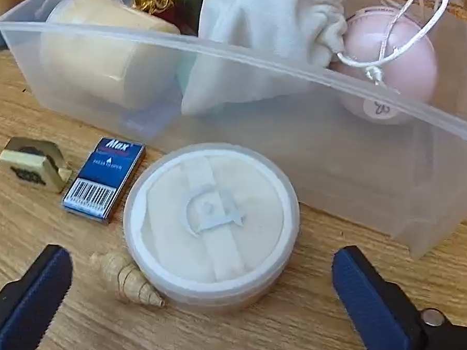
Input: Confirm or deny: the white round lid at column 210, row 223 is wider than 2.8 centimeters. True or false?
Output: true
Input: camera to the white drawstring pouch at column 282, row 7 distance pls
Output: 11.9 centimeters
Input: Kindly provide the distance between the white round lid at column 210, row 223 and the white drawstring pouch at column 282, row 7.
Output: 9.1 centimeters
